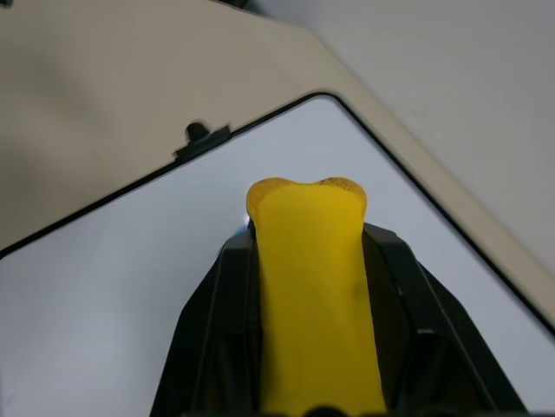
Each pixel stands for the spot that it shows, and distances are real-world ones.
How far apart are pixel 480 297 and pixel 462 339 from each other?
79mm

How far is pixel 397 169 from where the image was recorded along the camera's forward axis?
0.156 m

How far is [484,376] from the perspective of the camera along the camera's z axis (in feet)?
0.186

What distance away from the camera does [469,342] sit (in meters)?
0.061

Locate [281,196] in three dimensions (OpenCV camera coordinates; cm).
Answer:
(0.2, -0.3, 9.6)

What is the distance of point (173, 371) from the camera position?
0.059m

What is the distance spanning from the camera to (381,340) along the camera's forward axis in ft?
0.254

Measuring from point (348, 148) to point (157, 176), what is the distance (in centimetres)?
9.7

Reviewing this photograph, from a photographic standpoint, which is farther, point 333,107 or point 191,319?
point 333,107

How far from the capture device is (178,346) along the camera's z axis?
0.203 ft

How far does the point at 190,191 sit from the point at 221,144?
0.098 ft

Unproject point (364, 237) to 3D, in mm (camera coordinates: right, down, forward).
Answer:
(26, 8, 96)

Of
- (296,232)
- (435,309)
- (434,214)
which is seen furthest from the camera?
(434,214)

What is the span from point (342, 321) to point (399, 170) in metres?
0.096

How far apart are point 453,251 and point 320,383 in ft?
0.293

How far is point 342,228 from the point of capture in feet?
0.307

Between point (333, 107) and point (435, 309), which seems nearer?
point (435, 309)

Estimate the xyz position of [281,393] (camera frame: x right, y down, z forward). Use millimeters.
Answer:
(2, 40, 74)

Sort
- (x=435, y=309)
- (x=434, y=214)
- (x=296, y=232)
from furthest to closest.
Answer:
(x=434, y=214), (x=296, y=232), (x=435, y=309)

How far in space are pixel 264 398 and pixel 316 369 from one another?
0.013 metres

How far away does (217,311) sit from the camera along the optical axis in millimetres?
68

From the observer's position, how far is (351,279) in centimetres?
8.8
